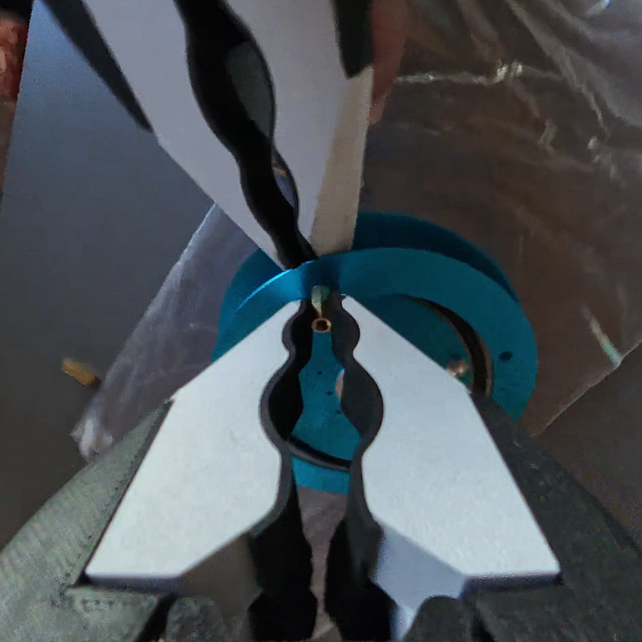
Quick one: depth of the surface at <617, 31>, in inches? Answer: roughly 7 in
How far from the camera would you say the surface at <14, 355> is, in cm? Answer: roughly 25 cm
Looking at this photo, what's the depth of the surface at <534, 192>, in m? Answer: roughly 0.19 m
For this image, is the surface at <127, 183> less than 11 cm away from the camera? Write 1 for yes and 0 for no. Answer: 0
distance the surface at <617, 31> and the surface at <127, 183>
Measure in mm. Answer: roughly 202 mm
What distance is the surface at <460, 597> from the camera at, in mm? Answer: roughly 59 mm
